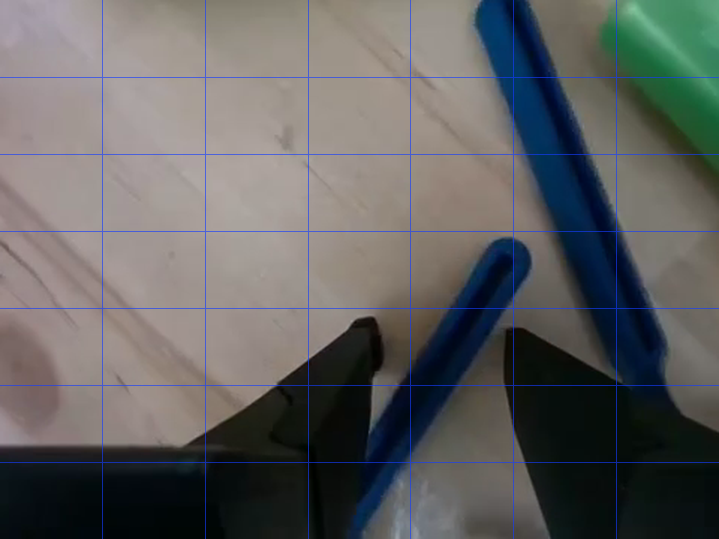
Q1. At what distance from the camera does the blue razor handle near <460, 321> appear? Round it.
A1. 10 cm

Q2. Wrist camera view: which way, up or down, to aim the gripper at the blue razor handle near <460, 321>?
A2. Up

